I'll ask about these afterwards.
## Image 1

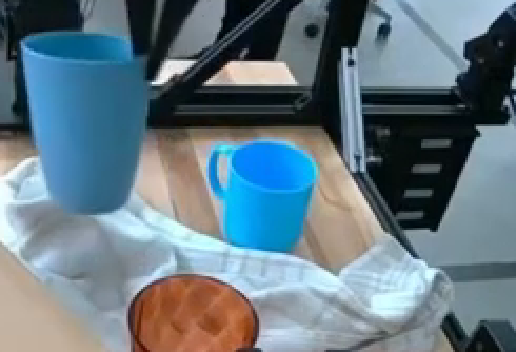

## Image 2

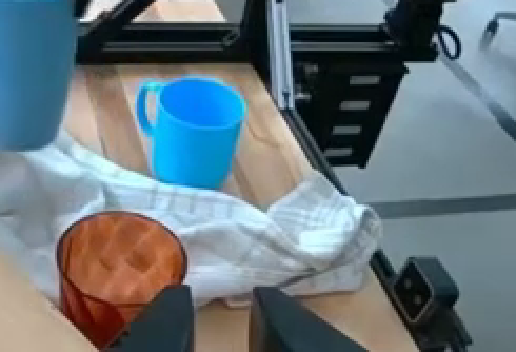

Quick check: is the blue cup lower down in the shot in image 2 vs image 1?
No
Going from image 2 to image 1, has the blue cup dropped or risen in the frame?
Dropped
